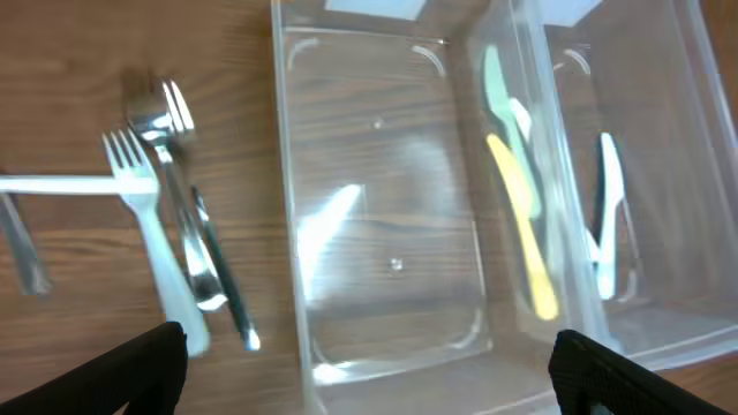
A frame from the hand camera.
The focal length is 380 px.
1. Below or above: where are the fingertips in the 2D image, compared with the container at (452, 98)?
below
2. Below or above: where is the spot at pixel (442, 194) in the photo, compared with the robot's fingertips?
above
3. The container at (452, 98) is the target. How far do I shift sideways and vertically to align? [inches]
3.1 to the right, 0.4 up
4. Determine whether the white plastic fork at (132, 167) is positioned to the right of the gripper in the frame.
no
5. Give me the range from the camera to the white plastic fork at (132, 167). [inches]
10.2
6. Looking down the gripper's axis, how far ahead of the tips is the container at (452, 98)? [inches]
11.6
